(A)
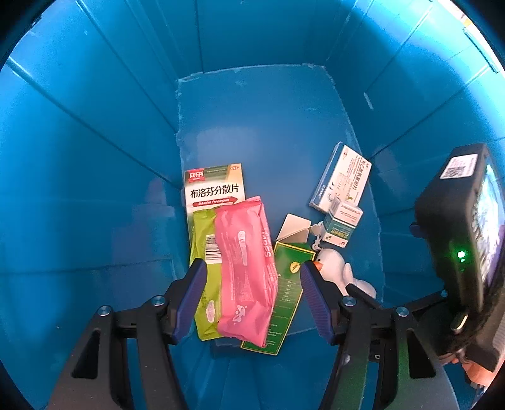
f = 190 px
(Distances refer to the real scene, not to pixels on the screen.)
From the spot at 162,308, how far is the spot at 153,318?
0.3 inches.
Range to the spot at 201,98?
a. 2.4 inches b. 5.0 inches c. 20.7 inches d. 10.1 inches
d
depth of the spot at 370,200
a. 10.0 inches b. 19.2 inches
a
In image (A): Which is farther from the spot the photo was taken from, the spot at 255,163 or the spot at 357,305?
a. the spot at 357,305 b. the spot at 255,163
b
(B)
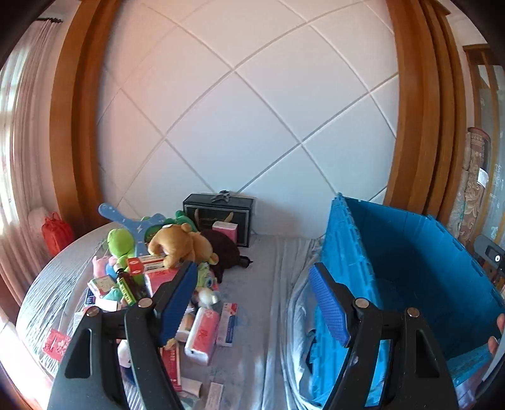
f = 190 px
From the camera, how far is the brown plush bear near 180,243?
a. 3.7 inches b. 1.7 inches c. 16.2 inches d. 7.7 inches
c
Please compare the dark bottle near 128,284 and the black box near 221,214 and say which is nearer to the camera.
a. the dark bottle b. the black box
a
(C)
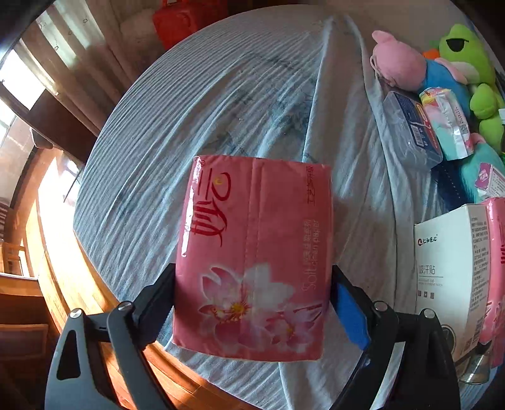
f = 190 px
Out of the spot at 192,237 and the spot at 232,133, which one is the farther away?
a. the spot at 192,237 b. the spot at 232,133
b
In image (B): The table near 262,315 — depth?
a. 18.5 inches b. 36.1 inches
a
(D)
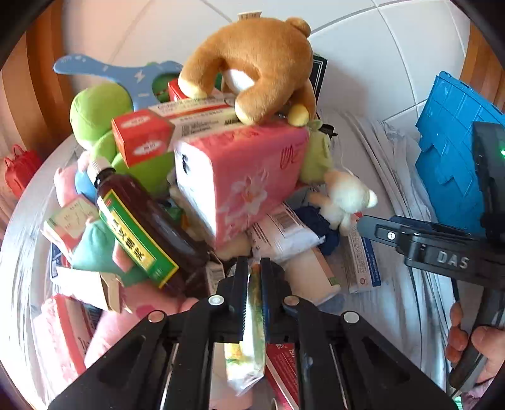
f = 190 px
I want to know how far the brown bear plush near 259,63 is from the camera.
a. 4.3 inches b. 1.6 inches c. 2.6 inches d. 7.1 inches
a
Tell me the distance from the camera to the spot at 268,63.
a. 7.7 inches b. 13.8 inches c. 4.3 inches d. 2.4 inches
c
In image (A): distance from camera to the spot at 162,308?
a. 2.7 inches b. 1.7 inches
a
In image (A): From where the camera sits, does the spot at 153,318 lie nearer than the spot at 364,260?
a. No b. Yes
b
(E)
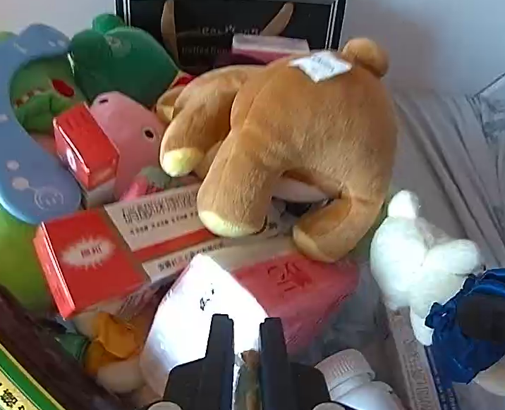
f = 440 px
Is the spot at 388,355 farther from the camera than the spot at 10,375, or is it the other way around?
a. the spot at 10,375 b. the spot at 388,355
b
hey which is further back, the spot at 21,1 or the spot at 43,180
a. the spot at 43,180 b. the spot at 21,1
b
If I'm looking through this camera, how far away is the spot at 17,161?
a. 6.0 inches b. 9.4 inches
b
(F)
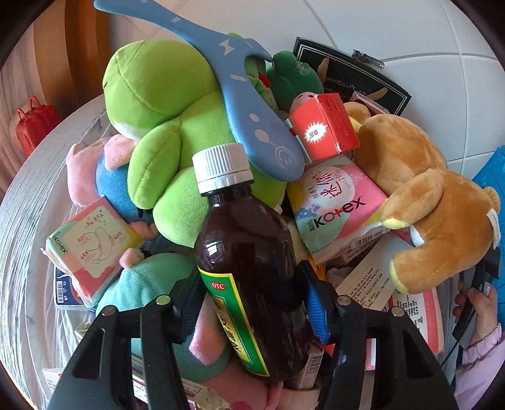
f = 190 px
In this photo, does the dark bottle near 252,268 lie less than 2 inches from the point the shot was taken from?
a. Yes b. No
b
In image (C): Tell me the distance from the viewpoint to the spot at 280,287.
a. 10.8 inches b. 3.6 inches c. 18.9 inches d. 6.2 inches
b
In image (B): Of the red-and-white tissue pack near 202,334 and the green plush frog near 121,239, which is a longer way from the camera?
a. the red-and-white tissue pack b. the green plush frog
b
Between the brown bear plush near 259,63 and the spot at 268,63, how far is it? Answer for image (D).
0.3 inches.
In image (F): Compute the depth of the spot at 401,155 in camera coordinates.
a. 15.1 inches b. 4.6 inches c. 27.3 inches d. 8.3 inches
b
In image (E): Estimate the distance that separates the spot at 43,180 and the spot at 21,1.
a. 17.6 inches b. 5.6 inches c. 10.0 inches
a
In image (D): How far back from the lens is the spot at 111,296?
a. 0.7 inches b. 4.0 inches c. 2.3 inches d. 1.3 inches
b
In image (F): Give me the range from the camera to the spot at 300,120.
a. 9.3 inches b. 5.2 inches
b
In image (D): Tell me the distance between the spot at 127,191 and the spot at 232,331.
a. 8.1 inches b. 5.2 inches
b
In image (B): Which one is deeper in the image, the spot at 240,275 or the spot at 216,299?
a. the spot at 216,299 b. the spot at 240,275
b
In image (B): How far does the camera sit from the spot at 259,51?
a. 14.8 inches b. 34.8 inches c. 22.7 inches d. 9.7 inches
c
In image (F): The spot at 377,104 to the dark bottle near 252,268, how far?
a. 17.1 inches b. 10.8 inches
a
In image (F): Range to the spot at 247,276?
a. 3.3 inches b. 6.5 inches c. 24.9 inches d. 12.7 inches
a
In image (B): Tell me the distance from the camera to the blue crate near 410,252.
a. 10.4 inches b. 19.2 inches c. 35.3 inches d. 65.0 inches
b
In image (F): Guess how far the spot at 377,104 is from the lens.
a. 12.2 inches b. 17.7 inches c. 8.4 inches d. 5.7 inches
a
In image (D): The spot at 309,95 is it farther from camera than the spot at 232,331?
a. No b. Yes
b
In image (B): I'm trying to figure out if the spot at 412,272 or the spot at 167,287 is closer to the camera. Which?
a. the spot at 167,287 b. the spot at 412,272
a
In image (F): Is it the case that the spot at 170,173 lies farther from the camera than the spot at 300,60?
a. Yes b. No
b
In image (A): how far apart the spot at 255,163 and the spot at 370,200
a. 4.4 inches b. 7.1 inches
b
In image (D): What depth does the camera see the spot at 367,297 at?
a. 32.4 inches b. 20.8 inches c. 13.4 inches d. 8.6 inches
d
